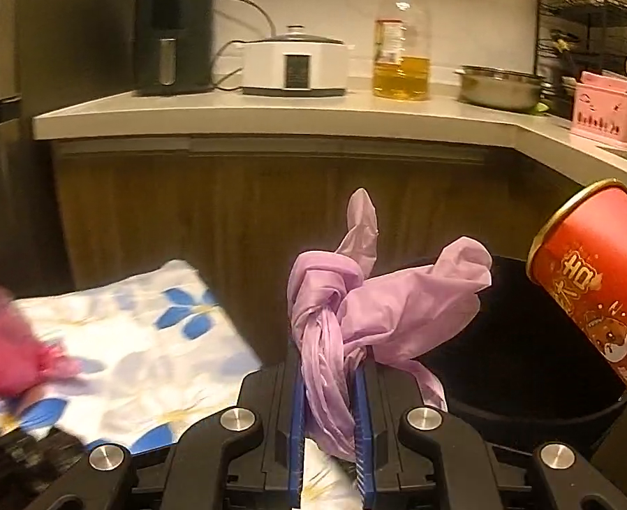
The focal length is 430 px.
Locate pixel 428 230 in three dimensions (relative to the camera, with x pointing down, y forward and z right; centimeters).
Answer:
(-4.9, 86.7, 23.6)

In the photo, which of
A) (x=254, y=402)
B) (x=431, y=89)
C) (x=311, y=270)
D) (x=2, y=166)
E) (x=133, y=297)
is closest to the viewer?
(x=254, y=402)

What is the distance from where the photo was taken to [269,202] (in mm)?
835

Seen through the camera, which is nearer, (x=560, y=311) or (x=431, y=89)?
(x=560, y=311)

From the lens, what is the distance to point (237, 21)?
1148 millimetres

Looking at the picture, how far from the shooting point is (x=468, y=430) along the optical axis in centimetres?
7.3

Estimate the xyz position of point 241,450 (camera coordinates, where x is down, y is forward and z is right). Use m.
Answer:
(0.036, 0.073, -0.013)

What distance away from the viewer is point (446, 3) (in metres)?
1.138

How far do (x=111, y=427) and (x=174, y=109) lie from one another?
0.617 meters

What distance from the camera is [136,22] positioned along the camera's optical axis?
0.946m

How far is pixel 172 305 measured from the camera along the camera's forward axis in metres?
0.451

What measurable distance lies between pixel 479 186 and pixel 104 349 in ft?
2.426

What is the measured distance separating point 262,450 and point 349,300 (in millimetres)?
44

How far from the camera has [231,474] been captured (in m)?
0.068

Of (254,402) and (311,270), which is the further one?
(311,270)

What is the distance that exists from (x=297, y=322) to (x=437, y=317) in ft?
0.120

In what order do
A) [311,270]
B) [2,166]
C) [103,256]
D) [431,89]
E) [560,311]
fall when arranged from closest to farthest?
1. [311,270]
2. [560,311]
3. [2,166]
4. [103,256]
5. [431,89]

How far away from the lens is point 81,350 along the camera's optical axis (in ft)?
1.189

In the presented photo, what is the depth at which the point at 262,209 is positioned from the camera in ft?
2.754

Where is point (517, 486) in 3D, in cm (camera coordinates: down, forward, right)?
(4.2, 6.3, 3.6)

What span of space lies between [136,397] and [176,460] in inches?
11.45

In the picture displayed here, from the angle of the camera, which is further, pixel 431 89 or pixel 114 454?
pixel 431 89

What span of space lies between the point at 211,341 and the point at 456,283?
32.7 cm
